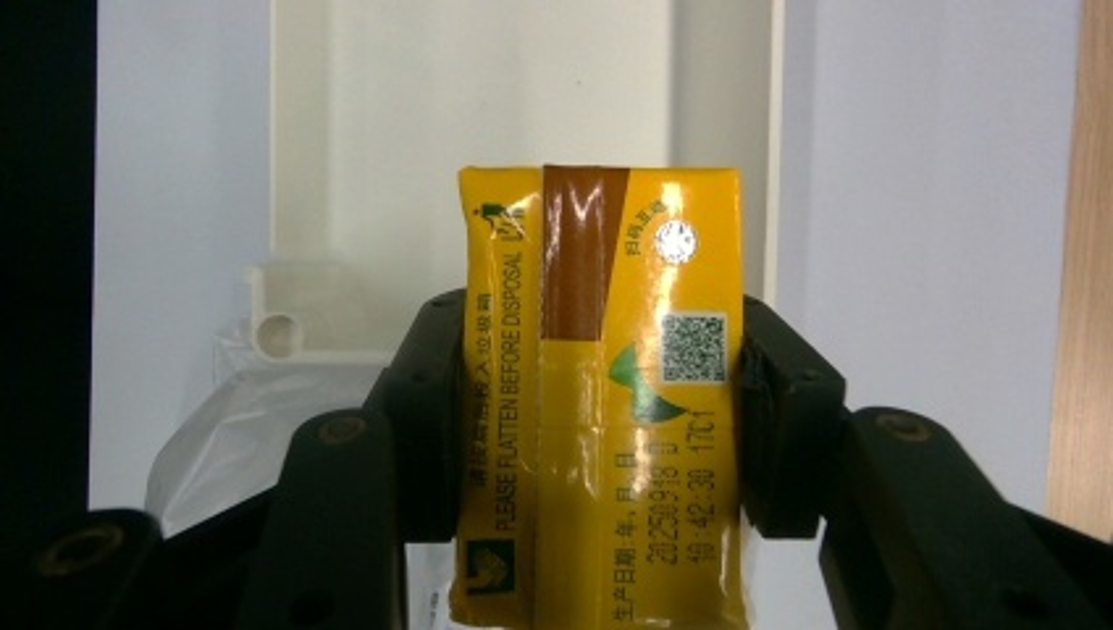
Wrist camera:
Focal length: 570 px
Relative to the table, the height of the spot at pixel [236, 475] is 6 cm.
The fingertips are 18 cm off the table.
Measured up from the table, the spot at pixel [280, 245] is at 3 cm.
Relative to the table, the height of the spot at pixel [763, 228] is 8 cm.
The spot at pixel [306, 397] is 7 cm above the table.
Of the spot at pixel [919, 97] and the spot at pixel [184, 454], the spot at pixel [919, 97] is lower.
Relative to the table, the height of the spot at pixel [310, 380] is 7 cm.
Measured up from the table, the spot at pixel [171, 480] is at 7 cm.
